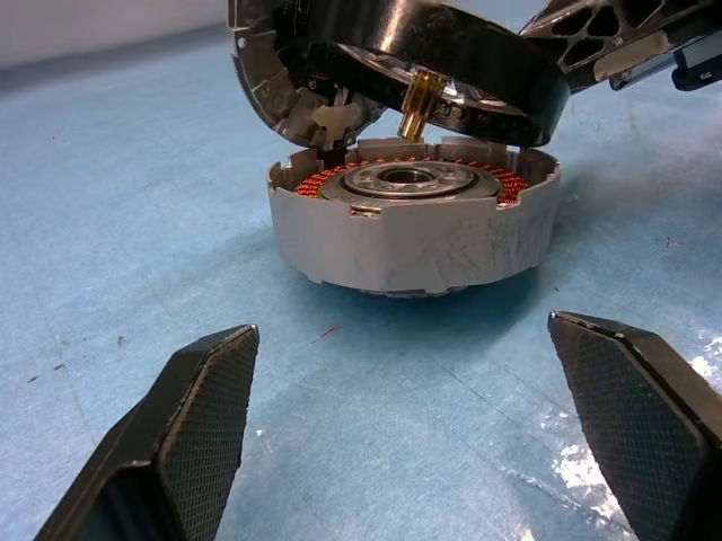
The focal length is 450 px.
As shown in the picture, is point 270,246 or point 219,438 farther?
point 270,246

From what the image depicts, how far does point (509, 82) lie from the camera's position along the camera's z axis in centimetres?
10.2

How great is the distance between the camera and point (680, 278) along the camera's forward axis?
148 mm

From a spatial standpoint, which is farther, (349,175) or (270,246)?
(270,246)

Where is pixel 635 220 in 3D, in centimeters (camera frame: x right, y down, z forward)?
(10.7, -2.1, 17.3)

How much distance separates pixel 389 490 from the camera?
103 mm

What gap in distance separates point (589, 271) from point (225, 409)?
0.13 meters

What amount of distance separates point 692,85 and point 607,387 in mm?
122

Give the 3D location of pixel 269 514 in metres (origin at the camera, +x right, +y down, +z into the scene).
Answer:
(-0.021, 0.055, 0.101)

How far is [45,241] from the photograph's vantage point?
192mm

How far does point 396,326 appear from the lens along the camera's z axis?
141 millimetres

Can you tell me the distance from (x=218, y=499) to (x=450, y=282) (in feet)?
0.25

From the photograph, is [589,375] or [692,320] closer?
[589,375]

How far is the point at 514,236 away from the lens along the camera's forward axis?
12.1cm

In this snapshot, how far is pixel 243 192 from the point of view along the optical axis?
0.21 metres

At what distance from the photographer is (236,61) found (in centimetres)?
12.2

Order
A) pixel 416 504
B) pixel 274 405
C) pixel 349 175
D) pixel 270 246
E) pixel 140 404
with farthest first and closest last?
1. pixel 270 246
2. pixel 349 175
3. pixel 274 405
4. pixel 416 504
5. pixel 140 404

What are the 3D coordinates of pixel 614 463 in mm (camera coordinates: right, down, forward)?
(46, 35, 81)

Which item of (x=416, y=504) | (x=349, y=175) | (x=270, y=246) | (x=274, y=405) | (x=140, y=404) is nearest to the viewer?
(x=140, y=404)

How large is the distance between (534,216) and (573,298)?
0.04 meters

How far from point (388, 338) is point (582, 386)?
2.37 inches

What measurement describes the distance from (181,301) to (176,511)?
104mm

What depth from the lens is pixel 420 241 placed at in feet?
0.38
